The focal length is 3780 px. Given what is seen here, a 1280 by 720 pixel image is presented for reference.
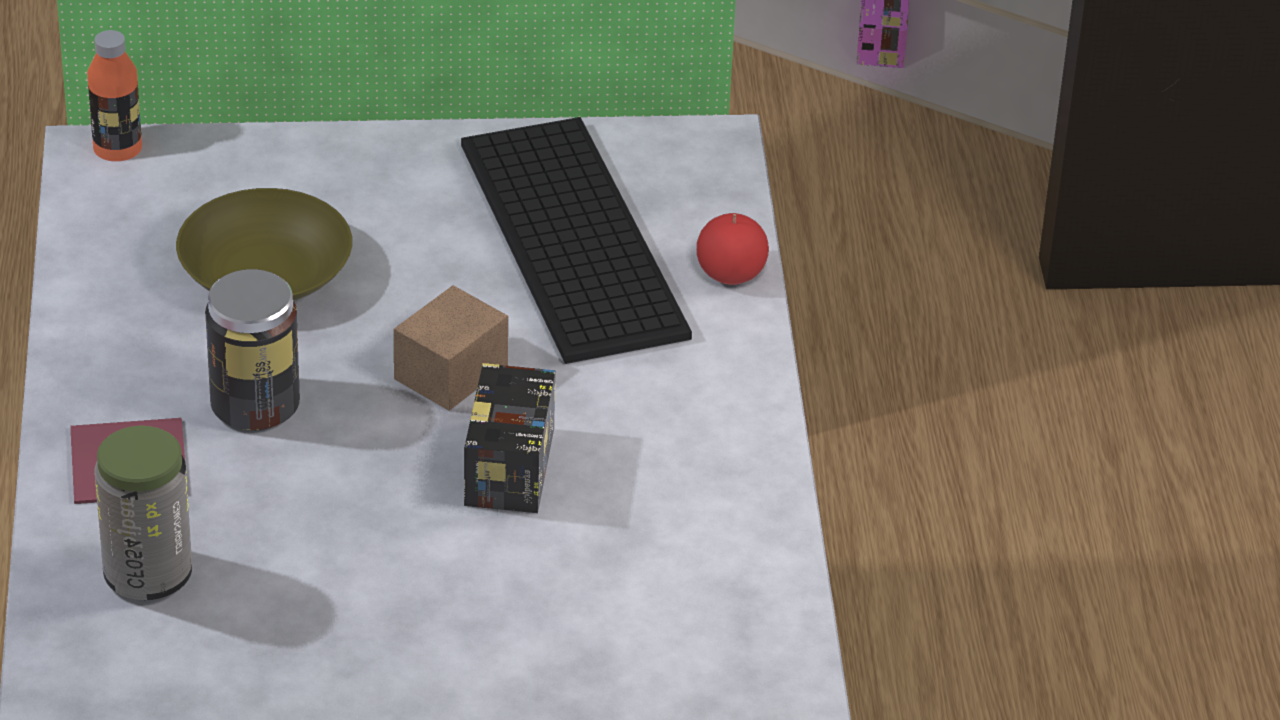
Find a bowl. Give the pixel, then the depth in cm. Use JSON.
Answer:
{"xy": [266, 238], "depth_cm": 378.7}

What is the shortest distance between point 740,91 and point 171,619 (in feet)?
7.020

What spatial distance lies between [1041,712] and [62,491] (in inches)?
55.83

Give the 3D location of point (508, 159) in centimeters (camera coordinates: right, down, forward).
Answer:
(-13.5, -20.5, 387.7)

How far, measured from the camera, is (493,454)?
346.2 centimetres

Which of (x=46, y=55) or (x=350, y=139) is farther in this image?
(x=46, y=55)

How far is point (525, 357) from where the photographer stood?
3.671 meters

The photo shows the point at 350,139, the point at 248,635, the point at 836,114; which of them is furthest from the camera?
the point at 836,114

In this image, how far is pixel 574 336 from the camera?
144.51 inches

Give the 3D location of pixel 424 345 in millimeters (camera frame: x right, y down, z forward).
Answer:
(-204, -14, 3580)

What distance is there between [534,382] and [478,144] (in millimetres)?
443

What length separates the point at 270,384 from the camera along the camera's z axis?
3539mm

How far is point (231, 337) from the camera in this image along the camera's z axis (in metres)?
3.500

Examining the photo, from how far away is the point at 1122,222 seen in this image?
4.975m

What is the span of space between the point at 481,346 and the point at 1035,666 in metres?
1.169

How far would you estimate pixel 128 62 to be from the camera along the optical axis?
382.5 cm

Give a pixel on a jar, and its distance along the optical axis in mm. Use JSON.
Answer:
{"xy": [143, 513], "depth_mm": 3325}

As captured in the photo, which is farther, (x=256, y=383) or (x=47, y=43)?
(x=47, y=43)

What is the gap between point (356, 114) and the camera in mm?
4367
